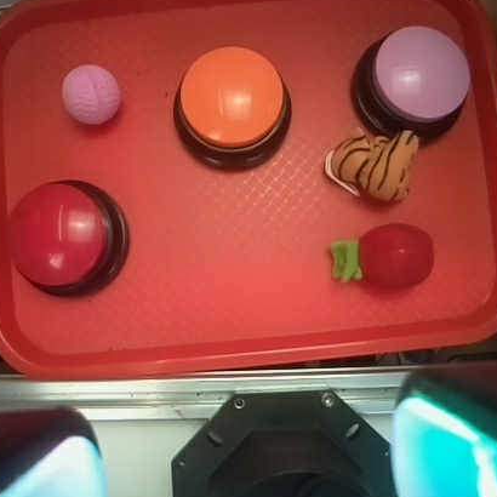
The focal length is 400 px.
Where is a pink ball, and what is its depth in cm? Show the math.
Position in the image: (92, 93)
Endpoints: (91, 64), (91, 125)
Span in pixels = 125 - 64 = 61 px
Physical span ≈ 4.1 cm
Distance from the camera = focal length × physical span / span in pixels = 400 × 4.1 / 61 = 26.9 cm
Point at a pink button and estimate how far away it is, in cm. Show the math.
Position in the image: (415, 75)
Endpoints: (385, 38), (456, 109)
Span in pixels = √((456 - 385)² + (109 - 38)²) = 100 px
Physical span ≈ 7.2 cm
Distance from the camera = focal length × physical span / span in pixels = 400 × 7.2 / 100 = 28.8 cm
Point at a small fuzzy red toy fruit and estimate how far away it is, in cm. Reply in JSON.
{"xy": [396, 257], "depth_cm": 26.7}
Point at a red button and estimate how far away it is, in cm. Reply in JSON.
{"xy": [62, 234], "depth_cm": 26.6}
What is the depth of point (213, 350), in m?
0.293
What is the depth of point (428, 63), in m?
0.274
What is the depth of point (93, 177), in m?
0.303
